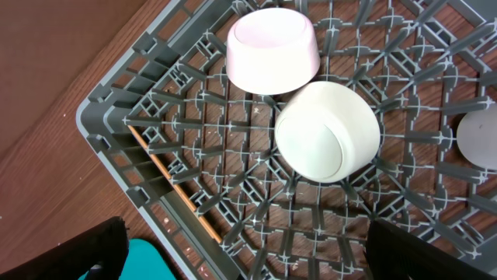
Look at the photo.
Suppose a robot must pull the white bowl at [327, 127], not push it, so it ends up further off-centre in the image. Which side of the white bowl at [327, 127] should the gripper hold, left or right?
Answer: Right.
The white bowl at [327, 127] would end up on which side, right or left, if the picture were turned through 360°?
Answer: Right.
